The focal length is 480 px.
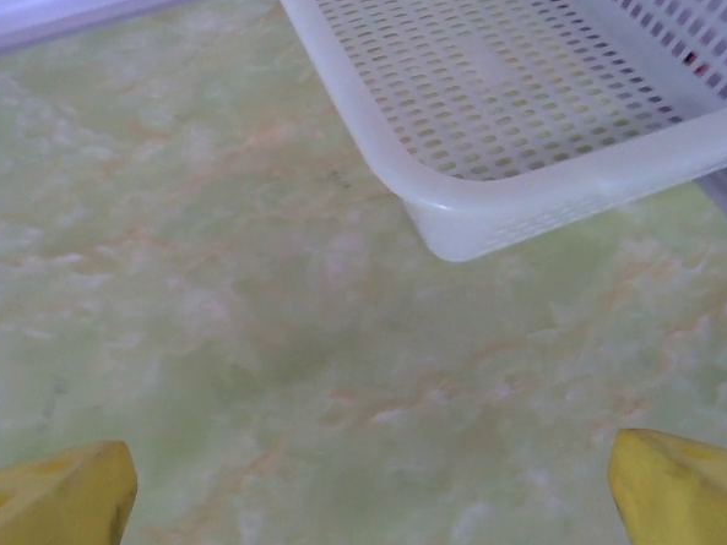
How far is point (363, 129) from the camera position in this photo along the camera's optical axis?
0.529 ft

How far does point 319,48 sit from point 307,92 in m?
0.147

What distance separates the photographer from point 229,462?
8.38 inches

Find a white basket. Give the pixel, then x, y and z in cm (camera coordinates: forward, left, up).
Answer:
(516, 112), at (29.5, -9.5, 10.0)

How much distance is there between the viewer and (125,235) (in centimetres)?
27.7

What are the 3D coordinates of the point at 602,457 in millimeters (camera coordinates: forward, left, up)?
(203, -102, -79)

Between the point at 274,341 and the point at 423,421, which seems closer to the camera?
the point at 423,421

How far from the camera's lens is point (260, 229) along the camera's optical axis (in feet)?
0.894

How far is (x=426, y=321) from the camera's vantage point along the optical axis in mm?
238

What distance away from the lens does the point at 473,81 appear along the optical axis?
311mm

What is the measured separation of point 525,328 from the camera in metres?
0.233

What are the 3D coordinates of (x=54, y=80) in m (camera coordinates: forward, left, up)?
(0.349, 0.229, 0.143)

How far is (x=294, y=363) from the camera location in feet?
0.764

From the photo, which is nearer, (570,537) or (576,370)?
(570,537)

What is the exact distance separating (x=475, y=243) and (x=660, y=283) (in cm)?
10.2

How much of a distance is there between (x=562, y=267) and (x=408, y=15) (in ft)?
0.730

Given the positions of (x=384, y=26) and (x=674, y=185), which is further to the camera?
(x=384, y=26)

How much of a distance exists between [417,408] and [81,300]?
7.44 inches
